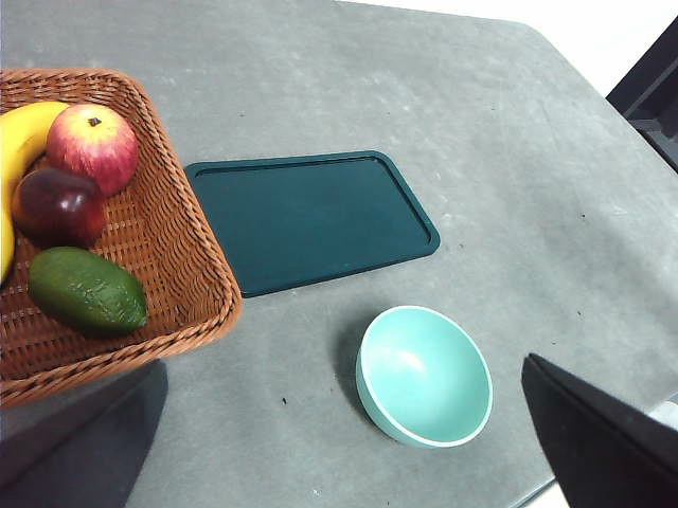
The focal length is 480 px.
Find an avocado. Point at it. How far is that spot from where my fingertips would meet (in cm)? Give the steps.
Where the fingertips would meet: pixel (350, 369), depth ≈ 12.3 cm
Avocado: pixel (78, 288), depth ≈ 32.7 cm
Ahead = object depth - fingertip depth = 32.7 - 12.3 = 20.4 cm
Right of the fingertips ≈ -18.2 cm
Down from the fingertips ≈ -0.7 cm
Total distance = √(ahead² + right² + down²) = √(20.4² + (-18.2)² + (-0.7)²) = 27.3 cm
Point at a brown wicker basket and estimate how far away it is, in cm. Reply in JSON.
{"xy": [159, 237], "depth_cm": 41.4}
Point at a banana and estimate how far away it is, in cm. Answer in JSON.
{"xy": [24, 126], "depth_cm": 39.6}
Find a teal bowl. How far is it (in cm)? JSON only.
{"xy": [422, 373], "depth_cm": 44.9}
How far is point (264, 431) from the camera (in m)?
0.375
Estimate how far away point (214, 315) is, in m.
0.357
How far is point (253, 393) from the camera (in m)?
0.390
